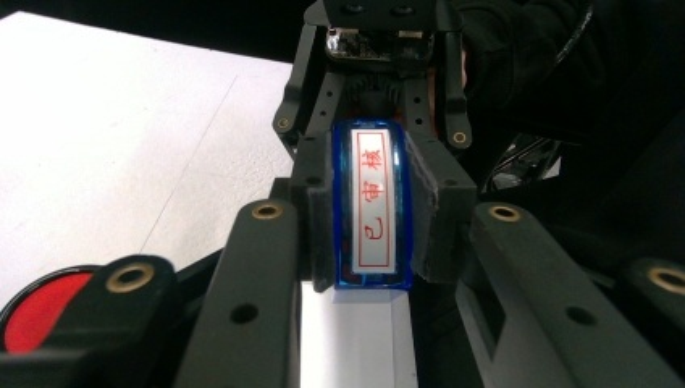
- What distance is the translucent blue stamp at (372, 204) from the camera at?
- Around 9.7 centimeters
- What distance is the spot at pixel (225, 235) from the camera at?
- Around 27.6 centimeters
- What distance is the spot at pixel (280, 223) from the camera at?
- Around 7.6 centimeters
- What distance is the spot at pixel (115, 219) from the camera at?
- Around 26.8 centimeters
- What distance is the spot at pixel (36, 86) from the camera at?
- Around 36.1 centimeters
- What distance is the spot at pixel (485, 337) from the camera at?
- Around 7.5 centimeters
